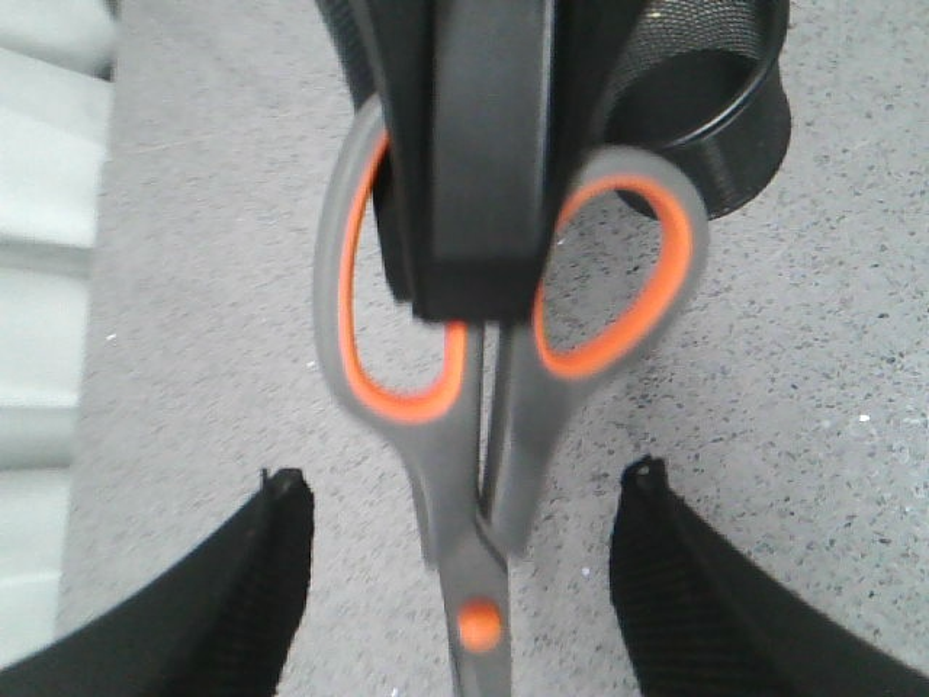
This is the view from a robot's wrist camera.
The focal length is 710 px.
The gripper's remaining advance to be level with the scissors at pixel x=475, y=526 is 5 mm.
